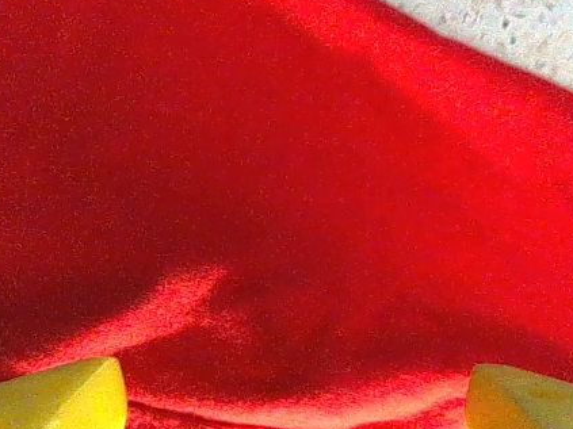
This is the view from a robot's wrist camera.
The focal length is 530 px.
which is deeper the surface at <149, 413> or the surface at <566, 402> The surface at <149, 413>
So which is further, the surface at <267, 26> or the surface at <520, 307>? The surface at <520, 307>
Depth of the surface at <447, 238> from the viewer? 154 mm
